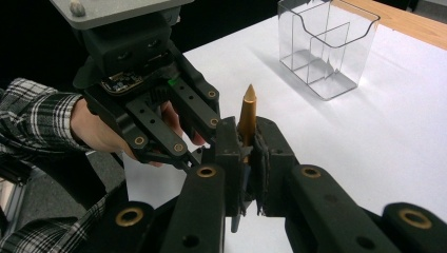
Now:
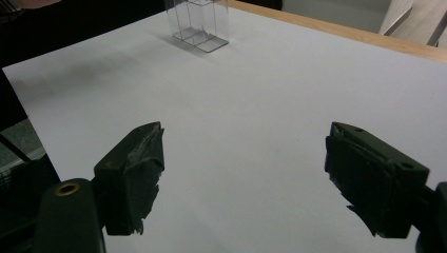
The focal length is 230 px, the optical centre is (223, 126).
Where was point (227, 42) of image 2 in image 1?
[355, 85]
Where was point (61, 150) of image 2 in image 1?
hidden
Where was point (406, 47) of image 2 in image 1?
out of view
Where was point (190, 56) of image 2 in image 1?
[299, 100]
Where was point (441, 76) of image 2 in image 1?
out of view
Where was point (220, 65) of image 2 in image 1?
[340, 128]
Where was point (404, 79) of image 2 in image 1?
out of view
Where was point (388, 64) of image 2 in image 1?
out of view
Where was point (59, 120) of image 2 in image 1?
[144, 168]
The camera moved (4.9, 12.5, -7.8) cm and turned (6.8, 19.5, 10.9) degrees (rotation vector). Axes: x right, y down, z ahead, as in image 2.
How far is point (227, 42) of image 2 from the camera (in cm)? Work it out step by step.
Match in image 1: (355, 85)
Lens distortion: small
Corrected for the turn = (355, 85) rotated by (-6.8, -19.5, -10.9) degrees = (258, 102)
Parallax in y = 102 - 42 = 60 px
Pixels from centre = 102 - 126 = -24 px
Depth = (focal length × move down - pixels from centre × move ahead) / parallax = (230 × 12.5 - (-24) × (-7.8)) / 60 = (2875 - 187.2) / 60 = 2687.8 / 60 = 44.8 cm
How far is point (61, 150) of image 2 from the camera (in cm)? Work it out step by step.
Match in image 1: hidden, so can't triangulate
Depth by eye ≈ 28.4 cm
